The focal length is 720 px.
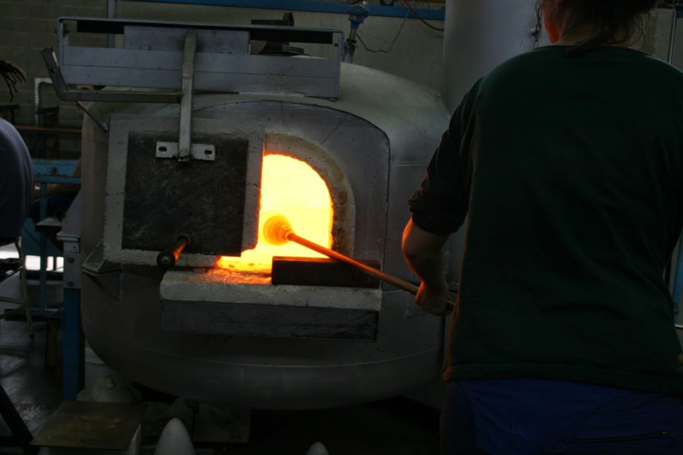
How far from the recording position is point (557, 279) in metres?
1.03

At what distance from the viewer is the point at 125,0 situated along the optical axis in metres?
3.32

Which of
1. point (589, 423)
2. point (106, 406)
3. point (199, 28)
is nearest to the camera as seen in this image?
point (589, 423)

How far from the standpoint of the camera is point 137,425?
2385 mm

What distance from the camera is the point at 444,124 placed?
2.39 m

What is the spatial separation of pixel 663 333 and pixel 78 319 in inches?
88.1

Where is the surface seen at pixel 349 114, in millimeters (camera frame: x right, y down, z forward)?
(25, -332, 2109)

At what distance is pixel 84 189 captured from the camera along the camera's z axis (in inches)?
96.3

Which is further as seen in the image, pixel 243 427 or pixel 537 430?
pixel 243 427

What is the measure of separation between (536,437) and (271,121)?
1.33 m

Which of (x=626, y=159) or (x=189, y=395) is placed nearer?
(x=626, y=159)

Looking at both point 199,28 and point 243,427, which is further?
point 243,427

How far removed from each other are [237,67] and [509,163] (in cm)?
120

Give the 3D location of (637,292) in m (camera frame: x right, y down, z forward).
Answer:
(0.42, 0.09, 1.02)

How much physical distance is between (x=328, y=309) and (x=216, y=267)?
35 cm

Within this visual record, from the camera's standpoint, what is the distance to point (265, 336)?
6.74ft

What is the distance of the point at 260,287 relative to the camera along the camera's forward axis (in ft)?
6.31

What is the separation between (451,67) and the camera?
8.53 ft

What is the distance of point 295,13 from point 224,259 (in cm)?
218

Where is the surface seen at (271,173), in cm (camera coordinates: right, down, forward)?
(-25, -20, 260)

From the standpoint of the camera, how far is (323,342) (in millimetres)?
2188

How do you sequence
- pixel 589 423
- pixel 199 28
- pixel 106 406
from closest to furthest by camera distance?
1. pixel 589 423
2. pixel 199 28
3. pixel 106 406

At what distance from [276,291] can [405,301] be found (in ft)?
1.68
